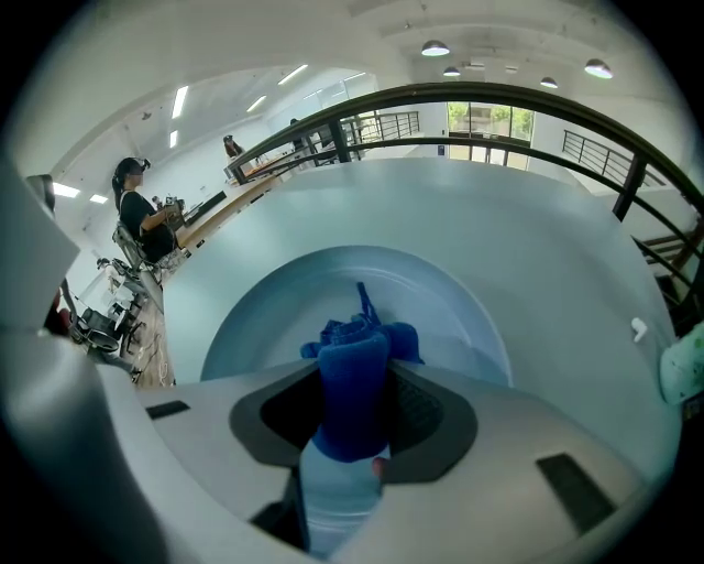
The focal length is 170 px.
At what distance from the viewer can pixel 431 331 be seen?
0.416 feet

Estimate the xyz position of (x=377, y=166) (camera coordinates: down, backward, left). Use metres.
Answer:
(-0.354, -0.479, -0.080)

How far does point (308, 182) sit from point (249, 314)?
54.7 cm

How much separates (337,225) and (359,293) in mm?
163

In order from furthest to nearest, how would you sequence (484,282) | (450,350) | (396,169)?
1. (396,169)
2. (484,282)
3. (450,350)

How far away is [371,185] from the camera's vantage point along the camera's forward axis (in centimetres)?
37.7

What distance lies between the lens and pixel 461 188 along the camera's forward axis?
0.918 ft

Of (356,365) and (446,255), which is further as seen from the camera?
(446,255)

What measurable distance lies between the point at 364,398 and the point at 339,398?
1.4 centimetres

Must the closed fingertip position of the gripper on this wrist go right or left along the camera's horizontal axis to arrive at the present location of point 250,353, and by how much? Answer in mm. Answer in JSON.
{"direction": "left", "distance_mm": 98}

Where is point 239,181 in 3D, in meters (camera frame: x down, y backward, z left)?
(-1.014, -1.425, 1.230)

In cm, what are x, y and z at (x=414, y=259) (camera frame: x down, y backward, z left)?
(-1.4, -14.1, -5.4)

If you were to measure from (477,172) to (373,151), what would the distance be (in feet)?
13.874

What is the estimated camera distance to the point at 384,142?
2.197 feet

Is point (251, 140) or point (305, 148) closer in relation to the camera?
point (305, 148)

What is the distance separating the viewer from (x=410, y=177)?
0.361 m

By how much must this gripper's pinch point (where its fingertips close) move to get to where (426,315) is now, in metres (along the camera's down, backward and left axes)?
(-0.018, -0.028, -0.070)

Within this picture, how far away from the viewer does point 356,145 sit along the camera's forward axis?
2.456 feet

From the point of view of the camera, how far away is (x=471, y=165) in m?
0.362

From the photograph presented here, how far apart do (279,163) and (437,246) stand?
2546 millimetres

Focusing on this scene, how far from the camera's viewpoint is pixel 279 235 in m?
0.317

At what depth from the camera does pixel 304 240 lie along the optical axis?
10.87 inches

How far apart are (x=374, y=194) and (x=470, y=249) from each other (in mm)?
235

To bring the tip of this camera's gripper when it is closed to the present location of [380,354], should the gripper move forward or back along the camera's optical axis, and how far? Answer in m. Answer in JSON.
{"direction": "back", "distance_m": 0.026}

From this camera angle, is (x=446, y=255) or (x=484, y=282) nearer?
(x=484, y=282)

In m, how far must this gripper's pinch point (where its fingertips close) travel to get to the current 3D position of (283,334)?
0.081

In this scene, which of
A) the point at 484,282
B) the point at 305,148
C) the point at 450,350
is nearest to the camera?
the point at 450,350
